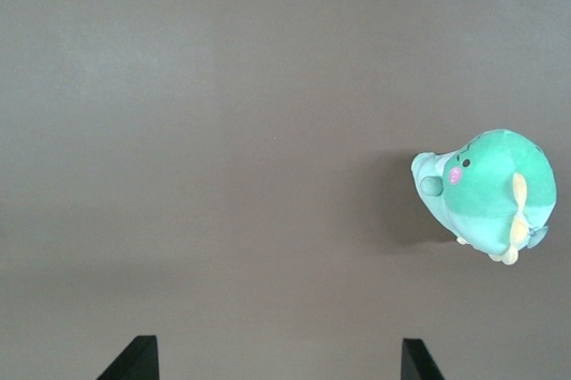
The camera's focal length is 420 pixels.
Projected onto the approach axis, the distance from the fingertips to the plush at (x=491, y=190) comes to 22.4 centimeters.
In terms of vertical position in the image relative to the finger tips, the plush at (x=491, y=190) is further up.
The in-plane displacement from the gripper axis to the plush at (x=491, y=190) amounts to 18.0 centimeters to the right and 4.1 centimeters up.
